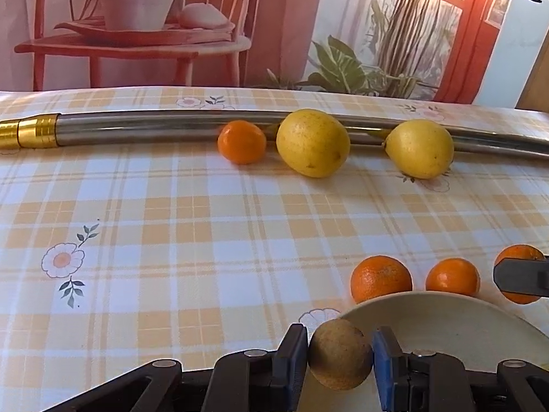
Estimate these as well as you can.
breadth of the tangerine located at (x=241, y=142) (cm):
4.1
